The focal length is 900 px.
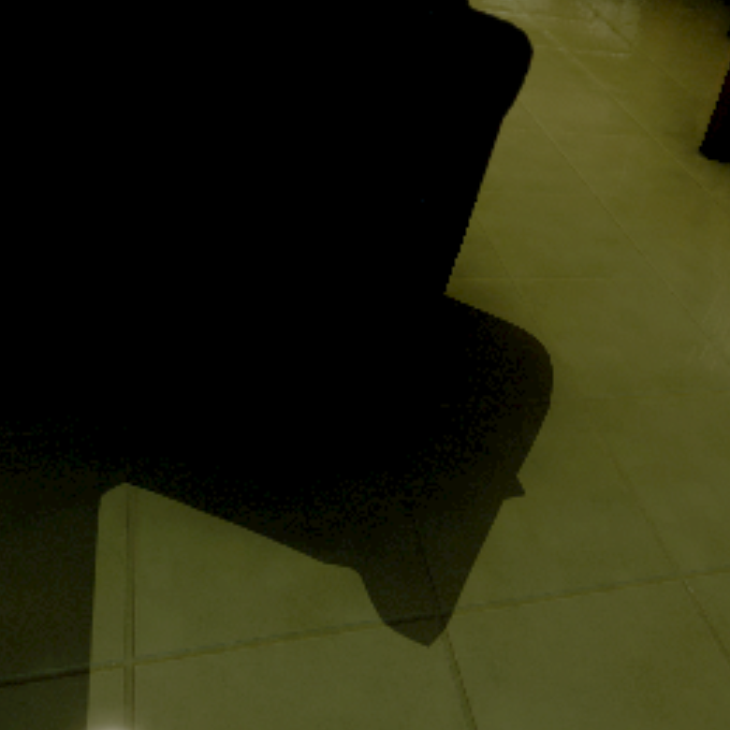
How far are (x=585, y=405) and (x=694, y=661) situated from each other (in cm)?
65

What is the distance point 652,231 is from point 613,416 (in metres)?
1.00

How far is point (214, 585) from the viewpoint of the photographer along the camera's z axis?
5.54 feet

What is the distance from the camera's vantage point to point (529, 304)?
245 centimetres

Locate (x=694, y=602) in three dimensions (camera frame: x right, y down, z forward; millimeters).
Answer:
(640, 441, 1768)

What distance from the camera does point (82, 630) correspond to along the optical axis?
160 cm

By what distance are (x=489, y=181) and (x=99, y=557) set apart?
181cm

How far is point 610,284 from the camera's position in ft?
8.48

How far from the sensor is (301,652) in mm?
1610

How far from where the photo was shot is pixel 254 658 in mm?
1595

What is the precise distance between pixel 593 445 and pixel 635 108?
88.1 inches

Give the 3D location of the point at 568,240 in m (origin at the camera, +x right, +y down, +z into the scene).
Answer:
(0.65, -0.40, 2.75)

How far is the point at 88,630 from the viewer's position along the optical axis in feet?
5.26

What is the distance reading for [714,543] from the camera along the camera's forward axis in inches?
74.1

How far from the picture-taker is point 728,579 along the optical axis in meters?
1.82

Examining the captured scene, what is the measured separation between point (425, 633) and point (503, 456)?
47cm

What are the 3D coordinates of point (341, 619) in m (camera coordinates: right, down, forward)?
(-0.02, 0.41, 1.66)
